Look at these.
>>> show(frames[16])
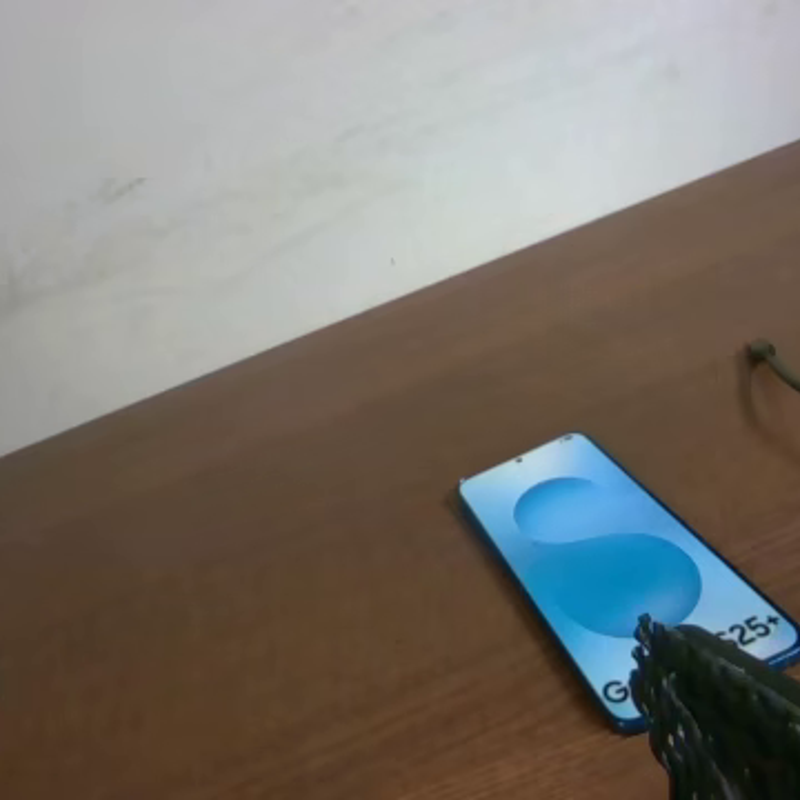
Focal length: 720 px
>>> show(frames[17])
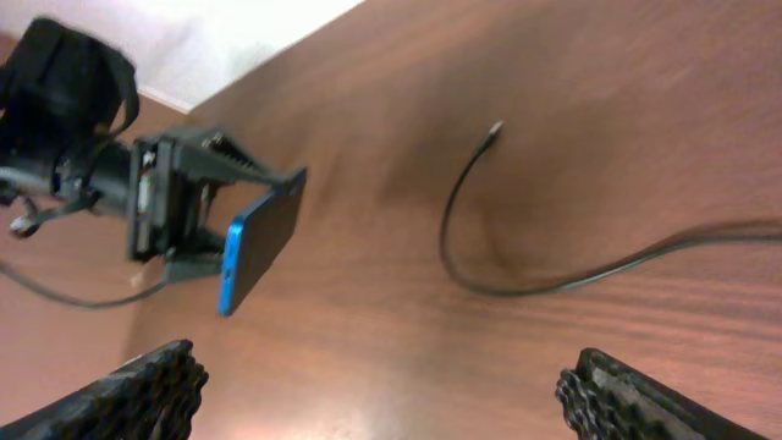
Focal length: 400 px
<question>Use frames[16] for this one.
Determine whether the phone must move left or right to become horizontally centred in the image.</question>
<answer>left</answer>
